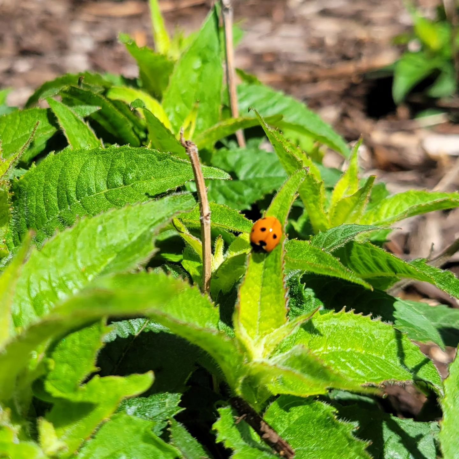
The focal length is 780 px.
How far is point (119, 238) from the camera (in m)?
0.146
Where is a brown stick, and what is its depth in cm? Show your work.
Pixel: (202, 208)
Edges: (182, 129), (208, 291)
Size in pixels = √((208 - 182)² + (291 - 129)²) = 164 px
Real size ≈ 3.3 cm
Depth = focal length × real size / size in pixels = 780 × 3.3 / 164 = 15.7 cm
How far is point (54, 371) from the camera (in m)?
0.144
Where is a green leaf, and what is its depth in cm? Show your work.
Pixel: (92, 185)
Edges: (15, 205), (227, 174)
Size in pixels = √((227 - 15)² + (205 - 174)²) = 214 px
Real size ≈ 4.9 cm
Depth = focal length × real size / size in pixels = 780 × 4.9 / 214 = 17.9 cm
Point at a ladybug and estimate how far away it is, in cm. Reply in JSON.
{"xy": [265, 234], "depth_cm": 15.5}
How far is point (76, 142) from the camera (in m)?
0.193
